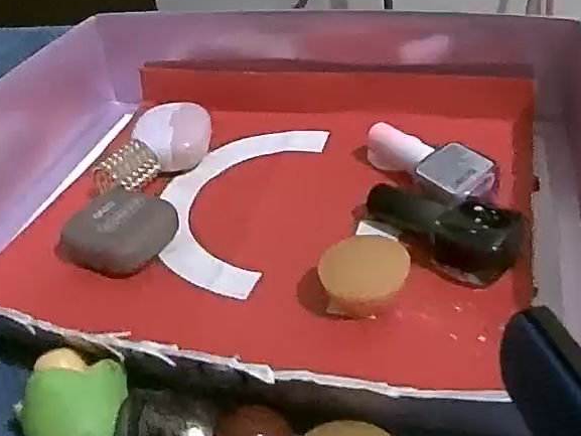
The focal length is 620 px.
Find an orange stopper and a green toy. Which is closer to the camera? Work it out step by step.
Orange stopper: at (361, 276), depth ≈ 24.0 cm
Green toy: at (69, 415), depth ≈ 18.6 cm
Comparison: 18.6 < 24.0
Closer to the camera: green toy
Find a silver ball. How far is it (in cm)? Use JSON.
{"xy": [165, 435], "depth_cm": 18.4}
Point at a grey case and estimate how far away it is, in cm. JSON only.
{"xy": [115, 234], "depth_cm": 28.3}
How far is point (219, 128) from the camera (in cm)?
39.0
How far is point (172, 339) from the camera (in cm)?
24.4
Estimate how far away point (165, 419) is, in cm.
18.8
